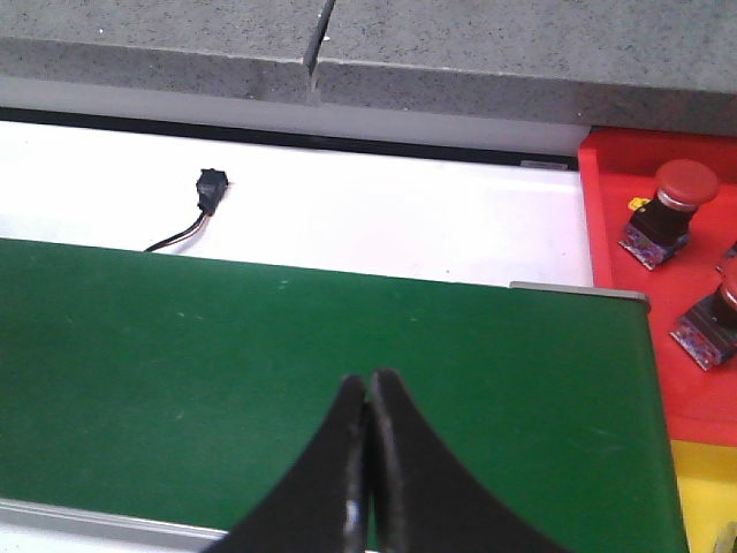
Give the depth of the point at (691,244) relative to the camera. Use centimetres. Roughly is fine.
42 centimetres from the camera.

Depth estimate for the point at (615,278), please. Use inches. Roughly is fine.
Depth: 16 inches.

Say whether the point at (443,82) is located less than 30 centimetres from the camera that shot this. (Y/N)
N.

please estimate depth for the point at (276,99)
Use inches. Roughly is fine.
Roughly 18 inches from the viewpoint.

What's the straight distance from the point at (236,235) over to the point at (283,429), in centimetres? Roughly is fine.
About 20 centimetres, straight-line.

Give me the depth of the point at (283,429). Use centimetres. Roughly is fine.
About 28 centimetres from the camera.

